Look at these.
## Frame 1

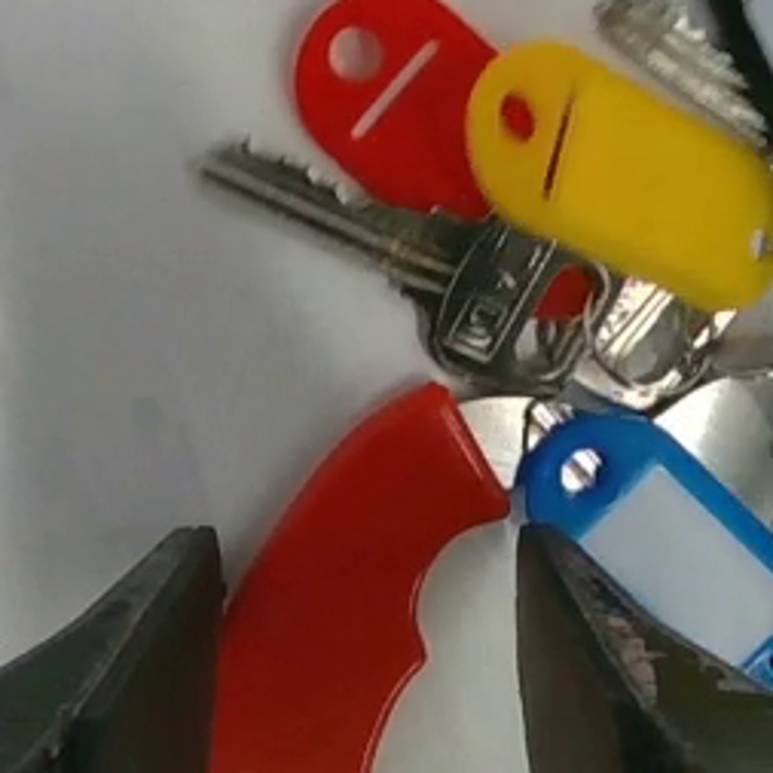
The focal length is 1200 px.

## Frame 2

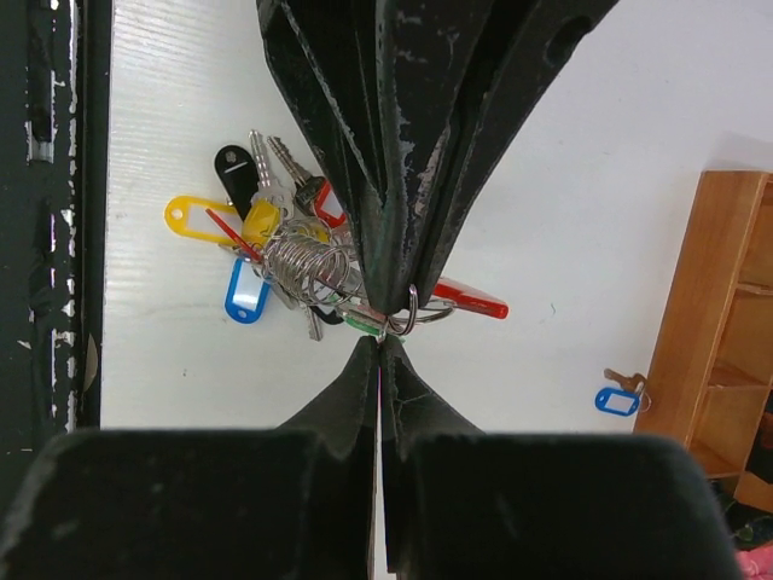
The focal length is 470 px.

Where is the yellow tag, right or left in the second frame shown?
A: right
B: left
B: left
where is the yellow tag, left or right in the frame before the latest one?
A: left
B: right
B: right
